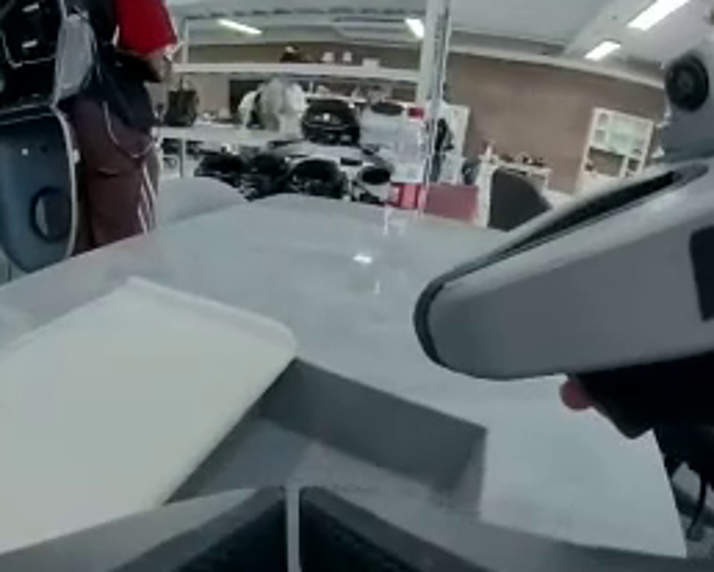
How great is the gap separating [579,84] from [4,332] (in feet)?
19.457

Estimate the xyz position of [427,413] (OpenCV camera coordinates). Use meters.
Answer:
(0.041, 0.072, 0.234)

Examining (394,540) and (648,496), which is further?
(648,496)

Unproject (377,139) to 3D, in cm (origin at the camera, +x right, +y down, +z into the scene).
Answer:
(11.8, -75.6, 210.6)

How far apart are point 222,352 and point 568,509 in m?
0.241

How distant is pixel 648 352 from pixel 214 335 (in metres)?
0.219

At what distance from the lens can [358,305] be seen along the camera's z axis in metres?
0.479

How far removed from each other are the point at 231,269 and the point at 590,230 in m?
0.497

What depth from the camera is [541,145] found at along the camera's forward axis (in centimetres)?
484.4

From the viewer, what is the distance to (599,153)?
4771mm

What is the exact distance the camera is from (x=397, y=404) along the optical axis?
239mm

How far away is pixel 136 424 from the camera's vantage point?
0.549ft

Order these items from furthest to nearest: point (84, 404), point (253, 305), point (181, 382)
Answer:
point (253, 305), point (181, 382), point (84, 404)

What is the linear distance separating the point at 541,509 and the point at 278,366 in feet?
0.625

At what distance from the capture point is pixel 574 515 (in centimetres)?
23.9

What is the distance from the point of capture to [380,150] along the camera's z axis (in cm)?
207.0

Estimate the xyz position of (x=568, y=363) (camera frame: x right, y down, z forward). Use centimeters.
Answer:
(4.5, 1.6, 8.6)

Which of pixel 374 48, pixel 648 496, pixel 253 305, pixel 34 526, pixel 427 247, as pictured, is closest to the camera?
pixel 34 526

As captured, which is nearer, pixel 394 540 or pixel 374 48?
pixel 394 540

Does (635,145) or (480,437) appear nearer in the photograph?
(480,437)

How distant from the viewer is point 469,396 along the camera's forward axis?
346mm

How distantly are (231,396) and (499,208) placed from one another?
1273 millimetres

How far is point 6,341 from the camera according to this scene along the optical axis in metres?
0.305
